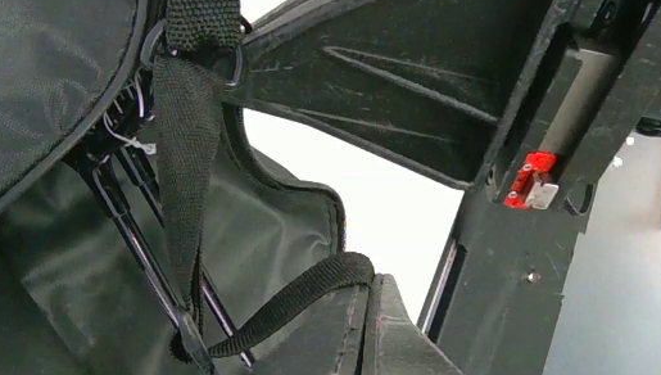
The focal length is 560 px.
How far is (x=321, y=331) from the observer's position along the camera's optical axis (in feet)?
0.325

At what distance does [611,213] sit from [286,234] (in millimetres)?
373

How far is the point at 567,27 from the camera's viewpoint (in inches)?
4.66

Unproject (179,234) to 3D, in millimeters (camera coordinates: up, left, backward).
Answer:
(-13, 40, -155)

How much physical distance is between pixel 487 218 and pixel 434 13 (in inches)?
13.30

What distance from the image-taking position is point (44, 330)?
0.920ft

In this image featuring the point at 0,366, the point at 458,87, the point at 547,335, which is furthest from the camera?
the point at 547,335

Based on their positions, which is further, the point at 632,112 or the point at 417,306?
the point at 417,306

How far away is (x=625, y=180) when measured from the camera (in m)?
0.561

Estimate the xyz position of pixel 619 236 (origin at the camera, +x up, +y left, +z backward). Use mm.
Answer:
(-51, -304, -552)

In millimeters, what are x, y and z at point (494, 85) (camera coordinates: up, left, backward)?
(26, -43, -142)

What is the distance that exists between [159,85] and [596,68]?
0.352 feet

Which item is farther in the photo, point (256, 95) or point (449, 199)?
point (449, 199)

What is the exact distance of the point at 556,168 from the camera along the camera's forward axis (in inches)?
5.51

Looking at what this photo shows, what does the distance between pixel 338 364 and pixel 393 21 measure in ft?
0.289

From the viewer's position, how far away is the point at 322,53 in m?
0.150

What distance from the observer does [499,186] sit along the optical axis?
0.486ft

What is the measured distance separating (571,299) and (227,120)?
43.8 cm

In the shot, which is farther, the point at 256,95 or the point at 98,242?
the point at 98,242

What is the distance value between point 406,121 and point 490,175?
0.093ft

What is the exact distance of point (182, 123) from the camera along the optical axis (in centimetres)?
15.0

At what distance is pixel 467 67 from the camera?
0.142 meters

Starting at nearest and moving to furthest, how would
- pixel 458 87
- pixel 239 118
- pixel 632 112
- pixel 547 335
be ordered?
pixel 632 112, pixel 458 87, pixel 239 118, pixel 547 335
